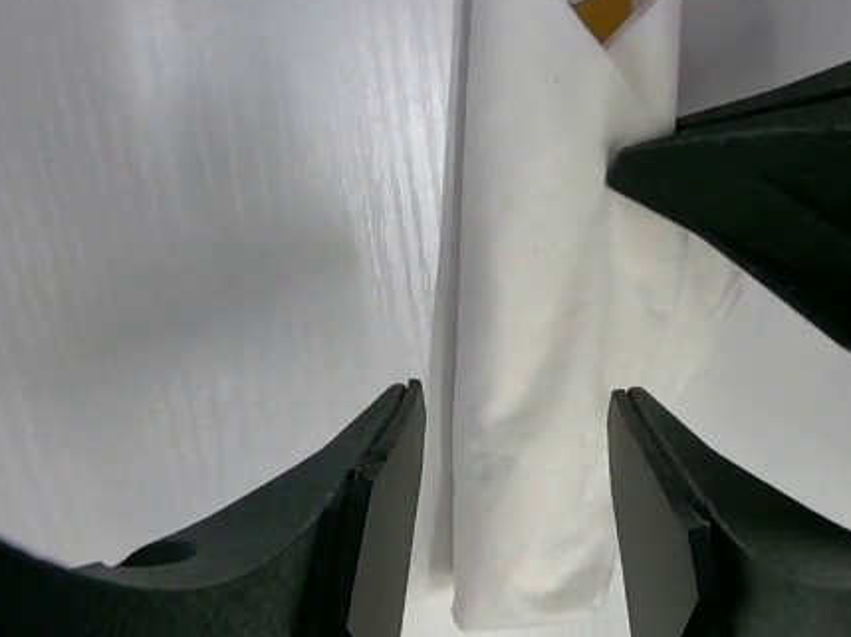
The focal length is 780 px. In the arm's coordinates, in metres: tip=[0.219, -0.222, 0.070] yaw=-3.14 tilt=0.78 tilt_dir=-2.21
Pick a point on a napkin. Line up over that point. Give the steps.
Napkin: at (590, 296)
Where the gripper would land: (400, 327)
Error right in the image ≈ 0.052 m
Error up in the image ≈ 0.003 m
Image right, in the arm's axes = (cos(yaw), sin(yaw)) = (cos(-3.14), sin(-3.14)) = (-1.000, -0.002)
Image up, in the arm's axes = (-sin(yaw), cos(yaw)) = (0.002, -1.000)
Move = error right × image right + error up × image up = 0.052 × (-1.000, -0.002) + 0.003 × (0.002, -1.000) = (-0.052, -0.003) m
New position = tip + move = (0.219, -0.222) + (-0.052, -0.003) = (0.167, -0.225) m
Distance to move = √((-0.052)² + (-0.003)²) = 0.052 m
Lined up before the move (within 0.02 m)? 0.052 ≥ 0.02, so no
